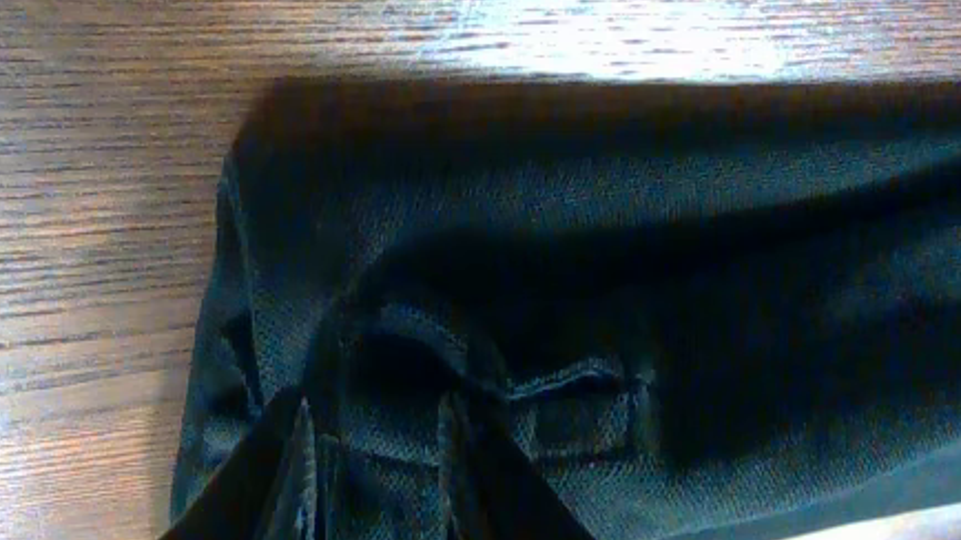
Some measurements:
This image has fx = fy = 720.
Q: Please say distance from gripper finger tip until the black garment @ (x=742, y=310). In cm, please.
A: 8.5
